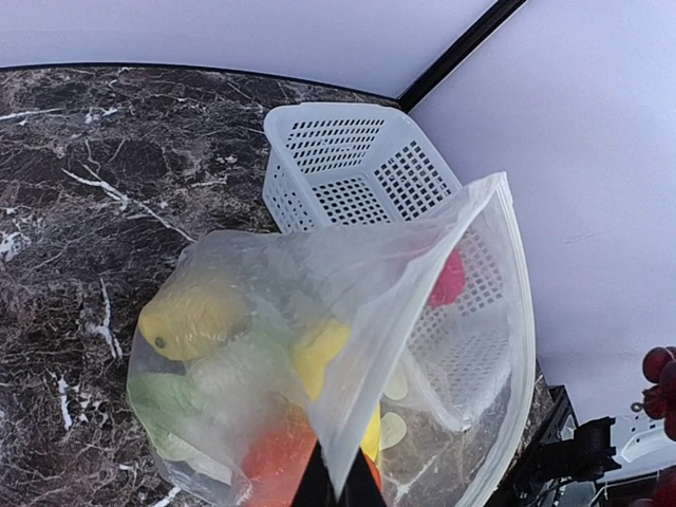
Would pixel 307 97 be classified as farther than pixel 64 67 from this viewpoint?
Yes

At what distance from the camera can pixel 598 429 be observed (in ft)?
1.230

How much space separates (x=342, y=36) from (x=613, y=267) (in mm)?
640

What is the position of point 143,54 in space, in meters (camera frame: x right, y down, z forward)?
(-0.259, -0.279, 0.406)

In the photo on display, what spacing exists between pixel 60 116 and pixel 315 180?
320 millimetres

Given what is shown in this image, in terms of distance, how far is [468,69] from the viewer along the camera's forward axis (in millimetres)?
680

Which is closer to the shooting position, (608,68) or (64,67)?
(64,67)

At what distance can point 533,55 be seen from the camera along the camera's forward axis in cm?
56.8

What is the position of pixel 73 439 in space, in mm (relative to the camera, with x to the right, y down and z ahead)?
(-191, 138, 199)

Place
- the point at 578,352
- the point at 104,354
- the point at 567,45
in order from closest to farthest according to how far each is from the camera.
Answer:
1. the point at 104,354
2. the point at 567,45
3. the point at 578,352

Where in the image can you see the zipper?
[523,317]

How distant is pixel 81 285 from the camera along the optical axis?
0.255m

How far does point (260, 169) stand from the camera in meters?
0.426

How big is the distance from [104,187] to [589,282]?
772 millimetres

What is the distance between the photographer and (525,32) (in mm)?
566

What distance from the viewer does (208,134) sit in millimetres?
405

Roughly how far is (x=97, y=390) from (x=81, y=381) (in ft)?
0.047

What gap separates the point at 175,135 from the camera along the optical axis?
37.8 cm
